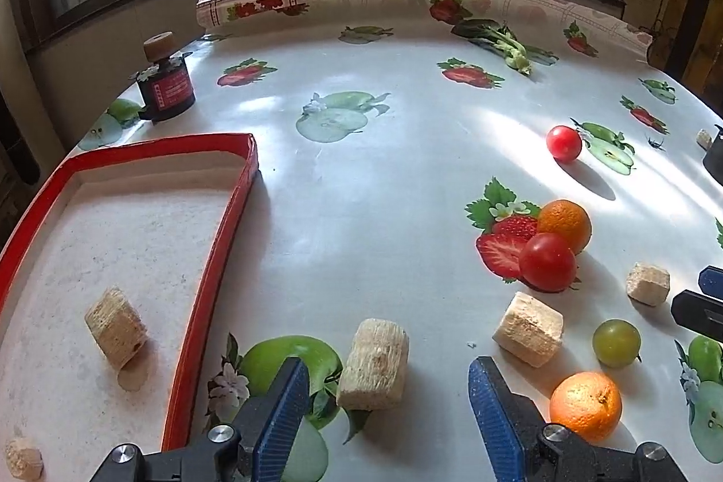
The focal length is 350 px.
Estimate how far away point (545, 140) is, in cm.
28.4
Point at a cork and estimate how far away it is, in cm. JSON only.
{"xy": [160, 47], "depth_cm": 24.1}
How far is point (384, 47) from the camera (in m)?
0.403
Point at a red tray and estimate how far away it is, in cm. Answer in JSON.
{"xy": [211, 264], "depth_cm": 16.0}
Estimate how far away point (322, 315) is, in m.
0.178
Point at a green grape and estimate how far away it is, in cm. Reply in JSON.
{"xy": [617, 343], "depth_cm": 15.0}
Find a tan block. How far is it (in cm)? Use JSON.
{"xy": [374, 373], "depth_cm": 13.2}
